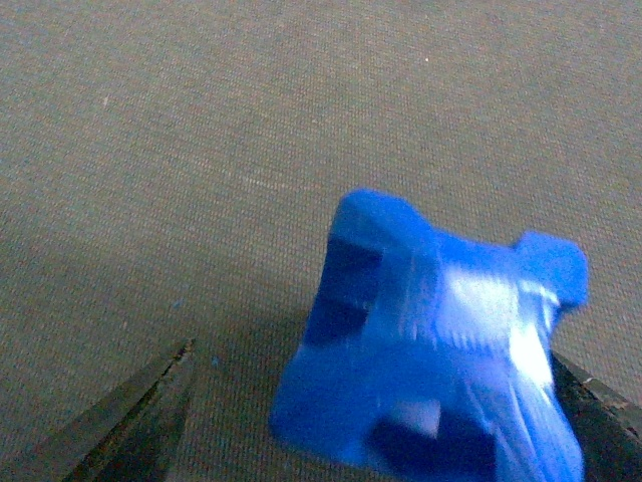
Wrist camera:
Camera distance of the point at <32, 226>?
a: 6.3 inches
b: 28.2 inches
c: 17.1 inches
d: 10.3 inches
a
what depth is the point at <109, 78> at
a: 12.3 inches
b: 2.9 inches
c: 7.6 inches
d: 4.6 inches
c
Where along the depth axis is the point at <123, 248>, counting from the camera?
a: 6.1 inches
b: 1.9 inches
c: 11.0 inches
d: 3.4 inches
a
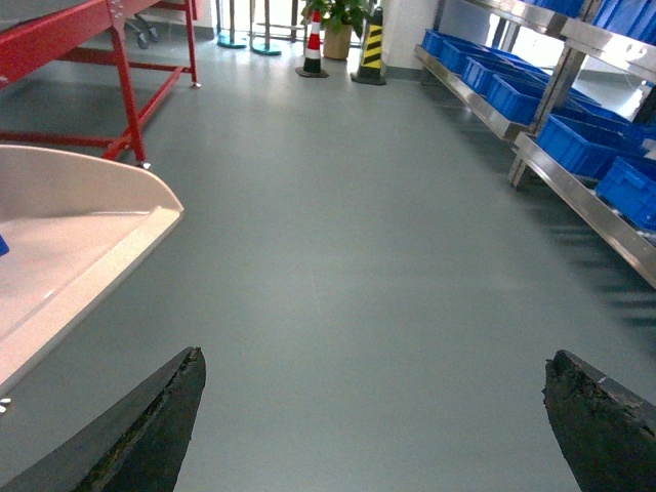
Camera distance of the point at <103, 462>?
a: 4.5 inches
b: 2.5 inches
b
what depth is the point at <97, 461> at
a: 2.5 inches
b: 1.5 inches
a
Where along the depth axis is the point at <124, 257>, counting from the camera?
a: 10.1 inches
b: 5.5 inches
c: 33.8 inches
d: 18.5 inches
a
